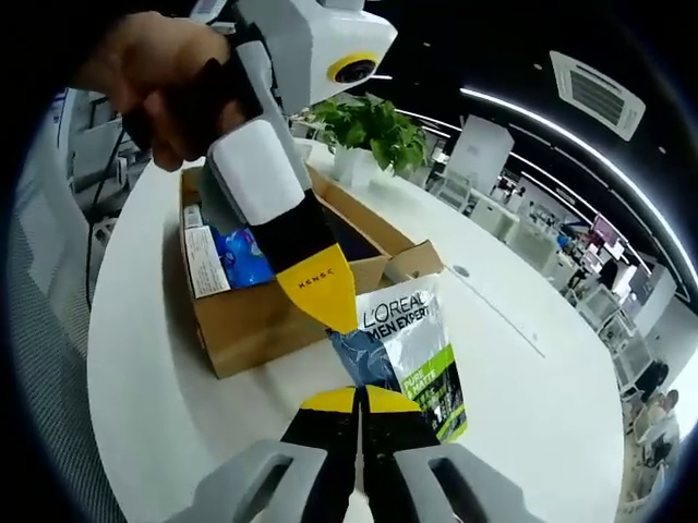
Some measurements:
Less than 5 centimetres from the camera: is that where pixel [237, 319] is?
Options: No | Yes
No
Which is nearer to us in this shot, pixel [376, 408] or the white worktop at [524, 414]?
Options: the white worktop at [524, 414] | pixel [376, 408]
pixel [376, 408]
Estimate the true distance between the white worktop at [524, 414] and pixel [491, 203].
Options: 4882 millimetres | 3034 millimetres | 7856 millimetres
3034 millimetres
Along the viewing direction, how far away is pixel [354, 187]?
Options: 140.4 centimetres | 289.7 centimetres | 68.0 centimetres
68.0 centimetres
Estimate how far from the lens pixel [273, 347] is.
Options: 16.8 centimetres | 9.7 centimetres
16.8 centimetres
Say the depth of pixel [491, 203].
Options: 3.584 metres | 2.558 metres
2.558 metres
